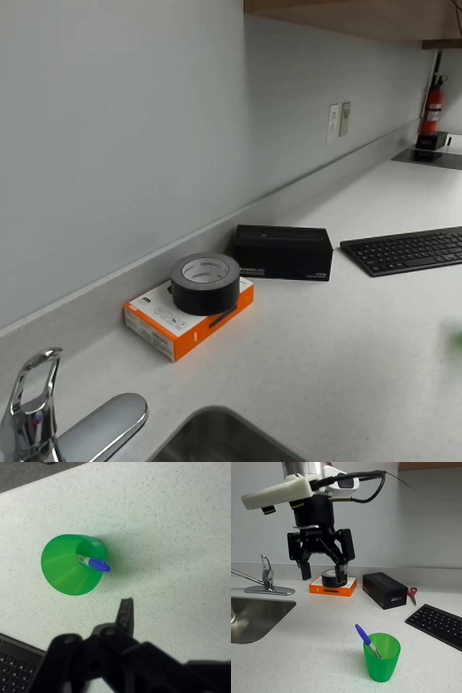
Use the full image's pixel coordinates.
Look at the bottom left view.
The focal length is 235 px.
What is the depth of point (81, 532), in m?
0.36
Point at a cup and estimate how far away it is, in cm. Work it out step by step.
Location: (66, 572)
Endpoints: (75, 534), (75, 595)
Apparent size = 595 - 534 = 61 px
True size: about 7.8 cm
Depth = focal length * true size / apparent size = 235 * 7.8 / 61 = 30.0 cm
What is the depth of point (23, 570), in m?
0.39
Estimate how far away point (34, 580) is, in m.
0.40
